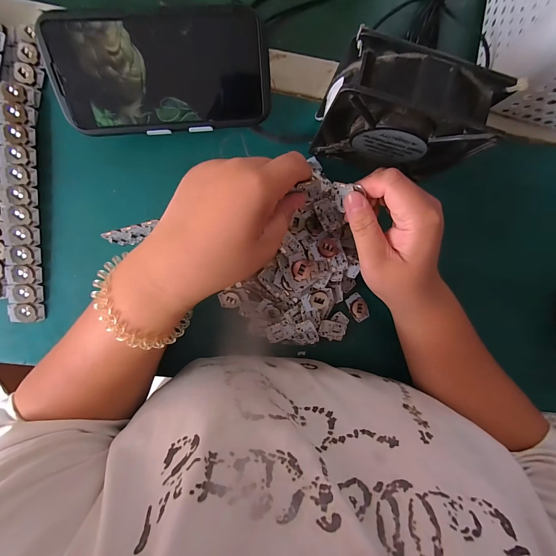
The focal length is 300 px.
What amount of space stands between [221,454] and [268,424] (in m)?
0.035

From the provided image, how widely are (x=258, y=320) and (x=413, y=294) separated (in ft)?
0.485

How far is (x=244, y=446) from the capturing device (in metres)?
0.180

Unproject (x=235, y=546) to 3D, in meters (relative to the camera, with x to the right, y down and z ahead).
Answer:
(-0.021, 0.131, 0.144)

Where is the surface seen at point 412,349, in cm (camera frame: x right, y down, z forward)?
(12.5, 6.6, 27.4)

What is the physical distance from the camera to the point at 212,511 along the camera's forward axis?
0.153 metres

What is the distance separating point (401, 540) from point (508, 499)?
7.7 cm

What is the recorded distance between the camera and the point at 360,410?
0.755 feet

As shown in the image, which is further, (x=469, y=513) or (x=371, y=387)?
(x=371, y=387)

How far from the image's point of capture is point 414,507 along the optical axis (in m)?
0.170

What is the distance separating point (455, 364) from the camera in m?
0.262

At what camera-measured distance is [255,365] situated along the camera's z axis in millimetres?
259

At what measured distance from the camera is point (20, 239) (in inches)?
10.80

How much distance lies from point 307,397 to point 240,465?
0.278 feet

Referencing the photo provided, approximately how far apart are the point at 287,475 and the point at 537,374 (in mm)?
373

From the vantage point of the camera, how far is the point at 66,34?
0.226 meters

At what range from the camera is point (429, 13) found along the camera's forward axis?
0.302 metres

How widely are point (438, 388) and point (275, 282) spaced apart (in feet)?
0.576

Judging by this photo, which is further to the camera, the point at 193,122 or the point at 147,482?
the point at 193,122

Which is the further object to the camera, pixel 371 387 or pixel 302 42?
pixel 302 42

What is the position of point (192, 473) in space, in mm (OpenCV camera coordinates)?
(-46, 104, 158)

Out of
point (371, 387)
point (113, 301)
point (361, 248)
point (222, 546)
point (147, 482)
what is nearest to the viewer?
point (222, 546)

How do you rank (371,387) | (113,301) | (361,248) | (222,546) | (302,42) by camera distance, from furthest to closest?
(302,42), (371,387), (361,248), (113,301), (222,546)
